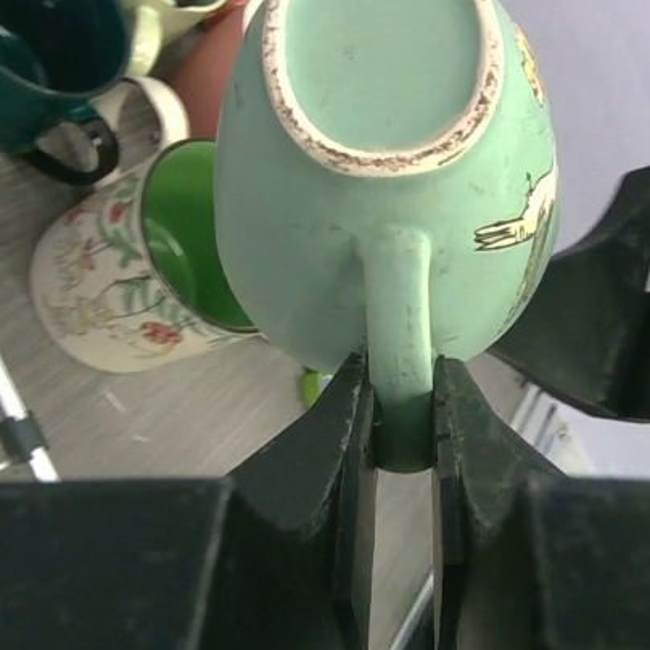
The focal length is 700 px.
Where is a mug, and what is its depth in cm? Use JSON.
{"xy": [385, 184], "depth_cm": 11.6}
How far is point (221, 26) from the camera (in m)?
0.414
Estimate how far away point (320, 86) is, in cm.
11.5
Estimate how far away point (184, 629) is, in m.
0.033
